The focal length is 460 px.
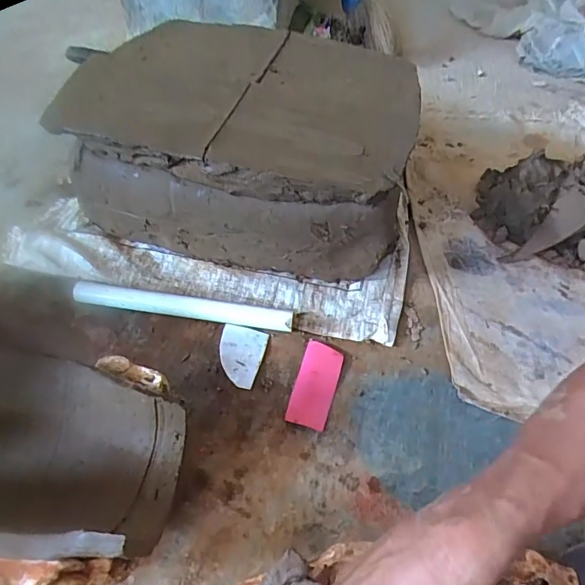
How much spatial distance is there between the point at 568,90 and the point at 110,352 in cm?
113.9

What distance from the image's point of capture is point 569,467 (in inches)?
10.48

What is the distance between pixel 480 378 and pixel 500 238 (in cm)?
25.9

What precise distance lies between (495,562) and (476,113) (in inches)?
37.35

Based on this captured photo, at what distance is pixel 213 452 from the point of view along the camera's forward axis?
0.462m

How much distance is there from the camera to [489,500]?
10.34 inches

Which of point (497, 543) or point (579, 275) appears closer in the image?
point (497, 543)

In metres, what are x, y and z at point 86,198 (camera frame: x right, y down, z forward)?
(-0.268, -0.122, 0.603)

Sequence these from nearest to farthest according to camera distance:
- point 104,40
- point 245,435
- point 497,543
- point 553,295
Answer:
1. point 497,543
2. point 245,435
3. point 553,295
4. point 104,40

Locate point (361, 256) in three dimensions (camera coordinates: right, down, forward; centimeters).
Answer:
(8.5, -4.5, 57.6)

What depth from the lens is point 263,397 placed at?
19.97 inches

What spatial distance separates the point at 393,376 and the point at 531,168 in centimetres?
39.6

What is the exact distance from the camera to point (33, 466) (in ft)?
1.302

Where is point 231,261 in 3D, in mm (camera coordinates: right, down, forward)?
(-82, -42, 624)

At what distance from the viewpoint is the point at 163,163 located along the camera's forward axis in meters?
0.532

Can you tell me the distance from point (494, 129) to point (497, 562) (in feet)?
2.866

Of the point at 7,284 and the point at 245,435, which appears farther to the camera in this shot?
the point at 7,284

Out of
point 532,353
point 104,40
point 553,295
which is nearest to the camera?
point 532,353

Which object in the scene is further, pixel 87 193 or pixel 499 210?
pixel 499 210

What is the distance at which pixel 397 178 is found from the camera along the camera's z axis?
0.511m

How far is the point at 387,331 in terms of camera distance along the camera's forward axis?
1.847 ft

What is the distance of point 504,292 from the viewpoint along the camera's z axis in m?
0.630
